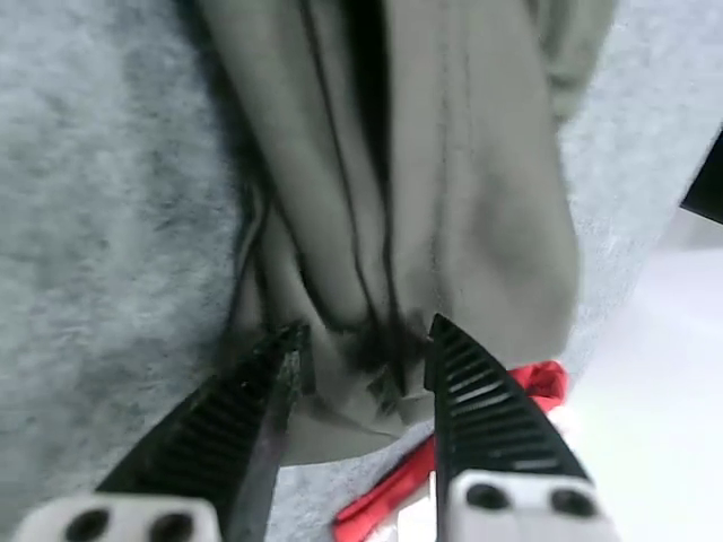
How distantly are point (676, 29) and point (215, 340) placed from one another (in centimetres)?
25.5

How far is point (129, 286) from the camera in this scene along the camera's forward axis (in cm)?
11.6

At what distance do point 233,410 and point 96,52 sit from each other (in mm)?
69

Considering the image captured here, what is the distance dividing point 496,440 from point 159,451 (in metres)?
0.057

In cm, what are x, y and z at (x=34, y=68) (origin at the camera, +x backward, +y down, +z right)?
(-8.5, -3.2, -5.3)

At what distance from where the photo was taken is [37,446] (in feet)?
0.393

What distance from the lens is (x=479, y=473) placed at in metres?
0.080

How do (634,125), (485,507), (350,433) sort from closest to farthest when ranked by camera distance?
(485,507) < (350,433) < (634,125)

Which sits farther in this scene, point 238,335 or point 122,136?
point 238,335

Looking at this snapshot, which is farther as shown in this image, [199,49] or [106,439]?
[106,439]

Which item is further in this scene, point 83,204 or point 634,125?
point 634,125

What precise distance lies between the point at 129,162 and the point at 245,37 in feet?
0.113

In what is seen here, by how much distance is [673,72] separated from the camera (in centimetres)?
26.7

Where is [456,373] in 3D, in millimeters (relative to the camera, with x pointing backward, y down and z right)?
(-109, 23, 22)

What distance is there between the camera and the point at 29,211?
9.5cm

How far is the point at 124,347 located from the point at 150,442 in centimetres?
4.1

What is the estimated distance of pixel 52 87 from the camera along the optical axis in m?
0.088

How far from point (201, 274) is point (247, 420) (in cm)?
4.5

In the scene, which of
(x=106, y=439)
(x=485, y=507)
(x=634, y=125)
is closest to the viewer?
(x=485, y=507)

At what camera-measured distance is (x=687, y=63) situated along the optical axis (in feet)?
0.896

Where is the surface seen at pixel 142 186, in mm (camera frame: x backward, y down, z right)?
(-107, -16, -44)

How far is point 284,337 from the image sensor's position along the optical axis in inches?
4.89

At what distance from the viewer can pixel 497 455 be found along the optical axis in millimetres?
86
